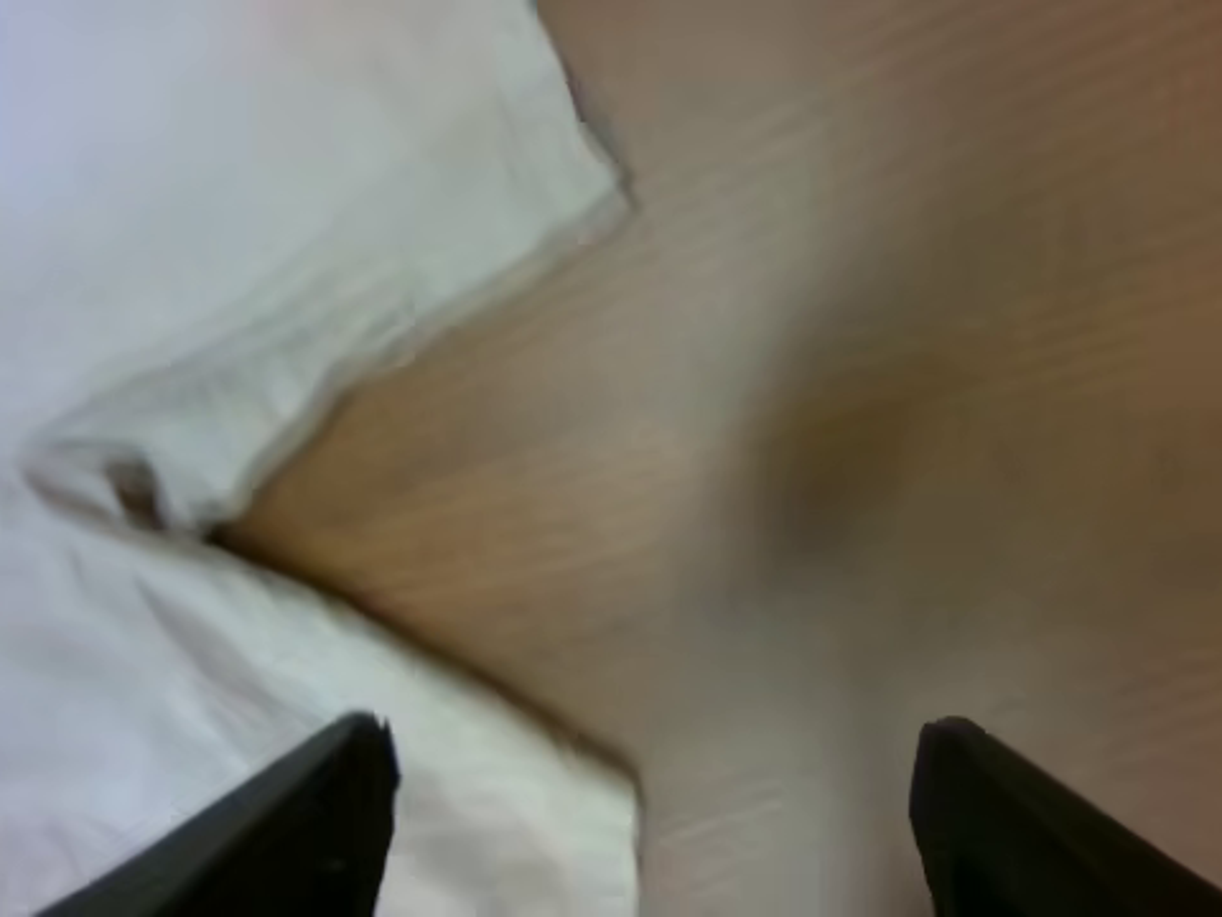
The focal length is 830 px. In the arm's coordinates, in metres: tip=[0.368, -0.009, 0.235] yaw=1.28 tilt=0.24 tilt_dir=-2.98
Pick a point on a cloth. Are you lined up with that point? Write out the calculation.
Cloth: at (192, 194)
Going straight down, the gripper lands at: (721, 414)
Error right in the picture ~ -0.225 m
Error up in the picture ~ 0.088 m
Picture right, in the arm's axes = (cos(yaw), sin(yaw)) = (cos(1.28), sin(1.28)) = (0.287, 0.958)
Picture up, in the arm's axes = (-sin(yaw), cos(yaw)) = (-0.958, 0.287)
Move = error right * picture right + error up * picture up = -0.225 * (0.287, 0.958) + 0.088 * (-0.958, 0.287) = (-0.149, -0.190) m
New position = tip + move = (0.368, -0.009) + (-0.149, -0.190) = (0.219, -0.199) m
Length of the move = sqrt((-0.149)**2 + (-0.190)**2) = 0.241 m
Lined up (within 0.02 m)? 0.241 >= 0.02, so no
